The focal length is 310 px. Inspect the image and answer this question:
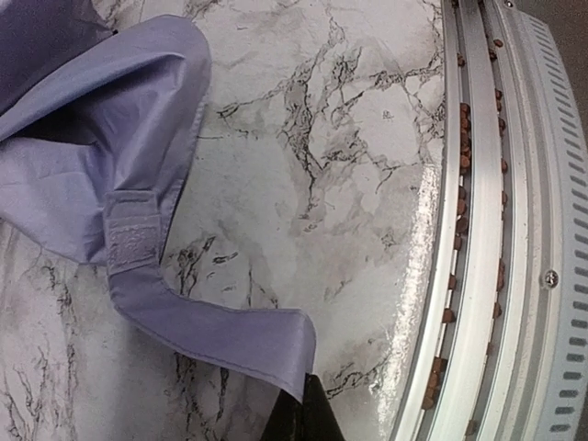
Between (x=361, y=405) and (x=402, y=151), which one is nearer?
(x=361, y=405)

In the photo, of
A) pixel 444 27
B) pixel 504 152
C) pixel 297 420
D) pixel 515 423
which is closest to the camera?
pixel 297 420

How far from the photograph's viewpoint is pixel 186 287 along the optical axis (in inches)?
5.68

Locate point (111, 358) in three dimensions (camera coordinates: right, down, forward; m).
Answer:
(-0.100, 0.070, 0.134)

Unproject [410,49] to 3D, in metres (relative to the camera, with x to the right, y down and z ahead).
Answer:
(0.078, -0.126, 0.185)

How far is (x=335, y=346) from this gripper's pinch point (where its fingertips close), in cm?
4.3

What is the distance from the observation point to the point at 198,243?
150 millimetres

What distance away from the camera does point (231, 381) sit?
5.12 inches

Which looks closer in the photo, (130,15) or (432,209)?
(432,209)

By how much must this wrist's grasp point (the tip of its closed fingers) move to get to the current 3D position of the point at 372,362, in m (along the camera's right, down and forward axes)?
(0.032, 0.009, 0.037)

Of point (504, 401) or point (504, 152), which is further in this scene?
point (504, 152)

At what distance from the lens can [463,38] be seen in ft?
0.64

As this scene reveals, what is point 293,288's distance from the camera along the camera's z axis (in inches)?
5.60

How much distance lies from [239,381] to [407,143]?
5.94 inches

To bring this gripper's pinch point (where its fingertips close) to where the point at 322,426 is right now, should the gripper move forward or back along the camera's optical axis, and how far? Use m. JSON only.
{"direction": "back", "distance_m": 0.030}

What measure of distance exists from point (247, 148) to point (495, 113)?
163mm

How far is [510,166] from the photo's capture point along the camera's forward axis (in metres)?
0.16

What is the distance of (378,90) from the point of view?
17.4 cm

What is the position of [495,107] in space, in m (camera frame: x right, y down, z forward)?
(0.133, -0.082, 0.172)

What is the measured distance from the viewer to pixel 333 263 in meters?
0.14

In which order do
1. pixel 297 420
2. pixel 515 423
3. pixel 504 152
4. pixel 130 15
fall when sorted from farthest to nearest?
pixel 130 15
pixel 504 152
pixel 515 423
pixel 297 420

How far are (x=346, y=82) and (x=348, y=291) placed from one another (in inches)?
4.92

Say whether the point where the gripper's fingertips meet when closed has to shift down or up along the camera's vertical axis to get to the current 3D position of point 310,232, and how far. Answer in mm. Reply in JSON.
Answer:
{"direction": "up", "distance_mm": 50}

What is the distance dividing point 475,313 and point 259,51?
208 mm

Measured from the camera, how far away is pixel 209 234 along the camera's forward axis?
15.2cm

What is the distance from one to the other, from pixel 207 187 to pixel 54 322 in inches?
5.01

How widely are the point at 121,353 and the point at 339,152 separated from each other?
0.519 ft
